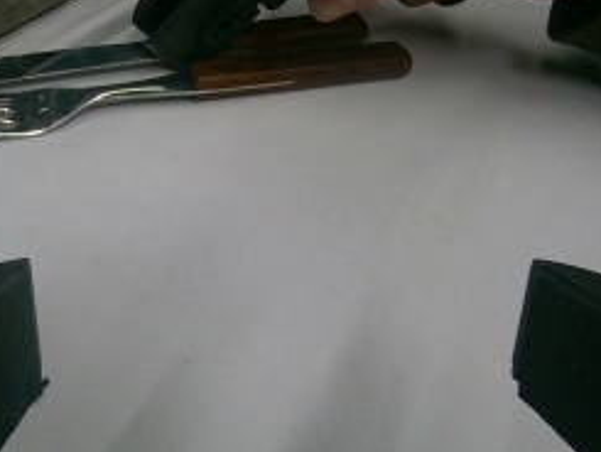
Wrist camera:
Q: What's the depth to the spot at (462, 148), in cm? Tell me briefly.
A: From the viewpoint of this photo, the spot at (462, 148) is 21.7 centimeters away.
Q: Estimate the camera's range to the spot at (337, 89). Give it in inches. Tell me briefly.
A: Along the camera's viewing axis, the spot at (337, 89) is 8.8 inches out.
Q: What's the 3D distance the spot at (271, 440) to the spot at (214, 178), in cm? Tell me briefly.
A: A string stretched from the spot at (271, 440) to the spot at (214, 178) would measure 8.7 centimeters.
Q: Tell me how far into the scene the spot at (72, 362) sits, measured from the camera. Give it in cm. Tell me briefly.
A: The spot at (72, 362) is at a depth of 12.3 centimeters.
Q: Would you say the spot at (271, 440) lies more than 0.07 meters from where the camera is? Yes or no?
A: Yes.
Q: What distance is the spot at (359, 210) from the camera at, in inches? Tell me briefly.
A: The camera sees the spot at (359, 210) at a depth of 7.1 inches.
